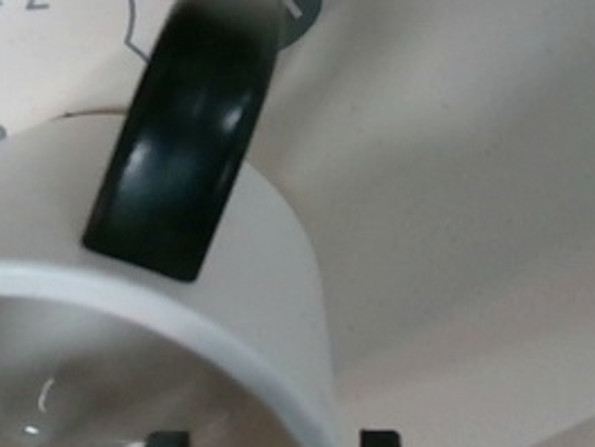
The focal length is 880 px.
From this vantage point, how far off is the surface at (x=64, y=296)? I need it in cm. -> About 10.6 cm.
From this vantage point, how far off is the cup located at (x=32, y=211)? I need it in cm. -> About 12.3 cm.
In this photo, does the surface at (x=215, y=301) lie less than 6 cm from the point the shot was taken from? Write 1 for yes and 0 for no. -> 0
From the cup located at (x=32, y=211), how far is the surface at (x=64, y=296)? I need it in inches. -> About 0.9 in.
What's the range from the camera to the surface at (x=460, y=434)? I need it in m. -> About 0.215 m.
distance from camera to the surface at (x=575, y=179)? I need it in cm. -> About 19.2 cm.
